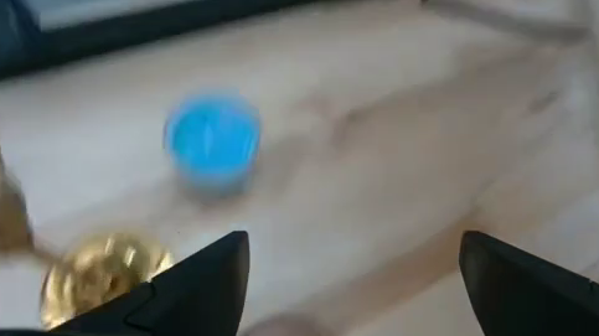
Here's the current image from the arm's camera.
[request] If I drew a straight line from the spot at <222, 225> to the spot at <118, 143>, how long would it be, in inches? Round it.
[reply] about 3 inches
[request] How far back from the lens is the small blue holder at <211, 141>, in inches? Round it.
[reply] about 9 inches
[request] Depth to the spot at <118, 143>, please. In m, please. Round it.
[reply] about 0.25 meters
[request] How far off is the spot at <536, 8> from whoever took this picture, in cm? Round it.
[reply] about 38 centimeters
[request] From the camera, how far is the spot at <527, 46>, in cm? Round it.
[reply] about 36 centimeters
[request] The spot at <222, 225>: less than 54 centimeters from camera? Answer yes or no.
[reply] yes
